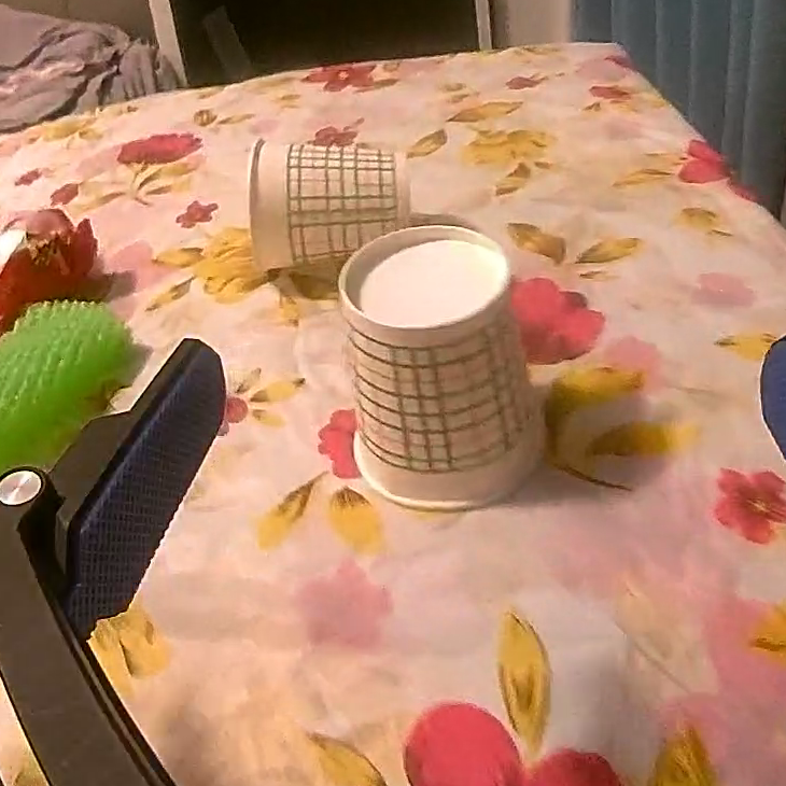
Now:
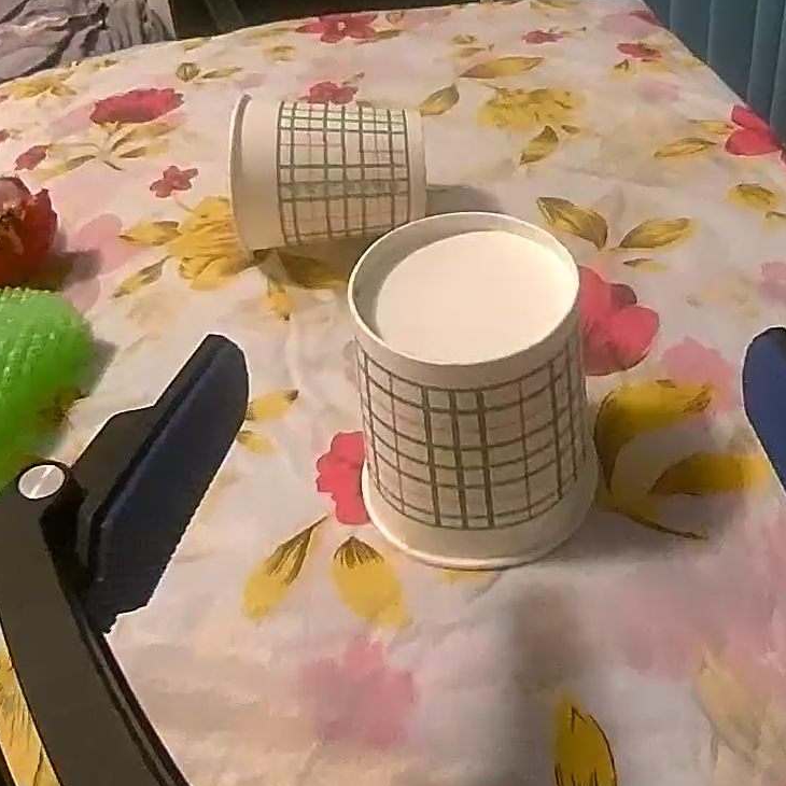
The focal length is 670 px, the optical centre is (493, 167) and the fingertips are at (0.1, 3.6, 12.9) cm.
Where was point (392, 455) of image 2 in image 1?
[373, 408]
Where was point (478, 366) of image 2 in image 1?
[432, 330]
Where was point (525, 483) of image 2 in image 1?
[474, 431]
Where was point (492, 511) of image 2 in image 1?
[451, 455]
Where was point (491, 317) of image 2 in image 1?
[443, 297]
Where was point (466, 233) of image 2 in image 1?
[430, 241]
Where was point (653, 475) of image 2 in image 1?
[589, 440]
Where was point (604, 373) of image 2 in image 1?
[555, 362]
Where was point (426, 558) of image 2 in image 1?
[403, 501]
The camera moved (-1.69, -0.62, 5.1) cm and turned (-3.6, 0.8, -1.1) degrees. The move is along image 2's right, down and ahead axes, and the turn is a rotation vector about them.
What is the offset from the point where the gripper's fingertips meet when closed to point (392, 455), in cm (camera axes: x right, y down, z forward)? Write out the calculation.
Same point in image 1: (373, 408)
Lens distortion: noticeable, but triangulation still works here
Without the rotation = (373, 408) rotated by (3.6, -0.8, 1.1) degrees = (362, 360)
Parallax in y = 360 − 455 = -95 px
Pixels from centre = 360 − 167 = 193 px
Depth = (focal length × move down − pixels from centre × move ahead) / parallax = (670 × (-0.62) − 193 × 5.1) / (-95) = (-415.4 − 984.3) / (-95) = -1399.7 / (-95) = 14.7 cm
Right of the camera ≈ -2.4 cm
Down from the camera ≈ 6.8 cm
Offset = (right, down, depth) − fingertips = (-2.4, 6.8, 14.7) − (0.1, 3.6, 12.9) = (-2.5, 3.2, 1.8) cm
Between the fingers? no
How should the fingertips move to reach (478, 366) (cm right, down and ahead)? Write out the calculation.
Same point in image 1: (432, 330)
Lens distortion: small
Without the rotation = (432, 330) rotated by (3.6, -0.8, 1.1) degrees = (421, 285)
Parallax in y = 285 − 366 = -81 px
Pixels from centre = 285 − 167 = 118 px
Depth = (focal length × move down − pixels from centre × move ahead) / parallax = (670 × (-0.62) − 118 × 5.1) / (-81) = (-415.4 − 601.8) / (-81) = -1017.2 / (-81) = 12.6 cm
Right of the camera ≈ -0.3 cm
Down from the camera ≈ 3.9 cm
Offset = (right, down, depth) − fingertips = (-0.3, 3.9, 12.6) − (0.1, 3.6, 12.9) = (-0.4, 0.3, -0.3) cm
Between the fingers? yes
